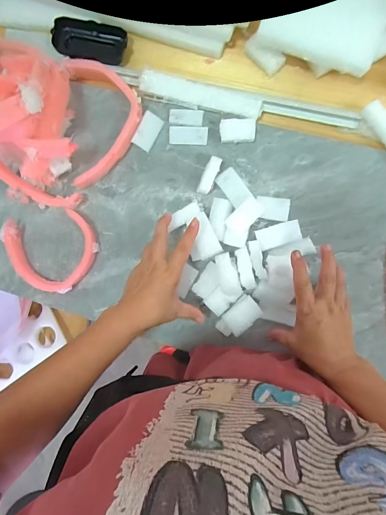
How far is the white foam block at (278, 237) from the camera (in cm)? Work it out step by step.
Endpoints: (258, 241), (300, 227)
Actual span ≈ 6.0 cm
Span in pixels = √((300 - 258)² + (241 - 227)²) = 44 px
Focal length ≈ 310 px
Distance = focal length × actual span / span in pixels = 310 × 6.0 / 44 = 42.3 cm
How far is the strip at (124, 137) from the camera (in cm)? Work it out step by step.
Endpoints: (73, 58), (84, 188)
Actual span ≈ 19.4 cm
Span in pixels = √((84 - 73)² + (188 - 58)²) = 130 px
Distance = focal length × actual span / span in pixels = 310 × 19.4 / 130 = 46.3 cm
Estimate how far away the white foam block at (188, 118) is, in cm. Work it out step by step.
Endpoints: (169, 116), (203, 118)
Actual span ≈ 5.1 cm
Span in pixels = √((203 - 169)² + (118 - 116)²) = 34 px
Distance = focal length × actual span / span in pixels = 310 × 5.1 / 34 = 46.5 cm
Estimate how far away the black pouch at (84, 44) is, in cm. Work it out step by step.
Endpoints: (50, 32), (126, 46)
Actual span ≈ 11.9 cm
Span in pixels = √((126 - 50)² + (46 - 32)²) = 77 px
Distance = focal length × actual span / span in pixels = 310 × 11.9 / 77 = 47.9 cm
